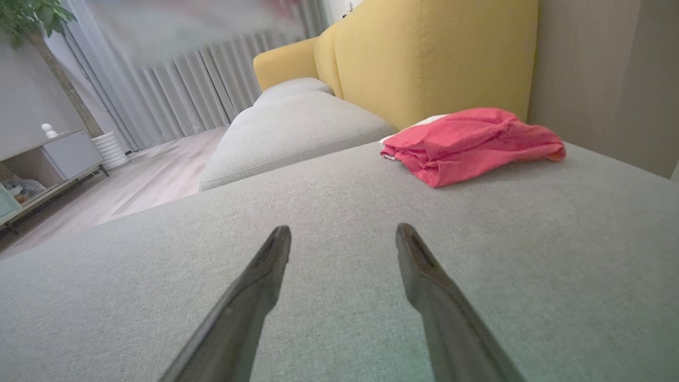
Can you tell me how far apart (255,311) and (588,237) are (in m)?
0.25

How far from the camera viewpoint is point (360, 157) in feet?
1.33

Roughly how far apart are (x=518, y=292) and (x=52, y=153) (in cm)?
313.1

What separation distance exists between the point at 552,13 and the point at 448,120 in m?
0.46

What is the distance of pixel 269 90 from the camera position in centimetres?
229.2

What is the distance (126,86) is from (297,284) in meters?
4.21

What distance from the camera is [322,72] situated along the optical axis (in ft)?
7.18

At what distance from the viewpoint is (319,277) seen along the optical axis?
0.21m

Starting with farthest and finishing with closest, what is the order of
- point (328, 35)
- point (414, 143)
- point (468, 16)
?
point (328, 35) → point (468, 16) → point (414, 143)

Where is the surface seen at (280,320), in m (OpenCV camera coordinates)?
(-0.043, 0.079, 0.191)

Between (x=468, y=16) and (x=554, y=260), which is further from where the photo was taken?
(x=468, y=16)

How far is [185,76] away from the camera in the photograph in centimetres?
318.0

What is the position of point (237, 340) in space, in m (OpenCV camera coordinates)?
(-0.025, 0.032, 0.064)

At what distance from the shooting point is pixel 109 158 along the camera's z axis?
2.73 m

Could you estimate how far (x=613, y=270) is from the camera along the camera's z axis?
0.562 ft

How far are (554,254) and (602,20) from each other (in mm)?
552

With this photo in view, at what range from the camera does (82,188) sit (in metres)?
2.40

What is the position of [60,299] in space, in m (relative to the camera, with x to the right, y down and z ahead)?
(-0.298, 0.093, 0.264)

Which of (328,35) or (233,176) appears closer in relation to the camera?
(233,176)

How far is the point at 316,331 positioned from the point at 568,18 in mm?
737

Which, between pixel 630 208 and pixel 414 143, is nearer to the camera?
pixel 630 208

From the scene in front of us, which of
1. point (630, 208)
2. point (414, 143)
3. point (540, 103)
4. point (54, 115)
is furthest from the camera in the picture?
point (54, 115)

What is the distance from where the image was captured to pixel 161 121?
3.37 meters
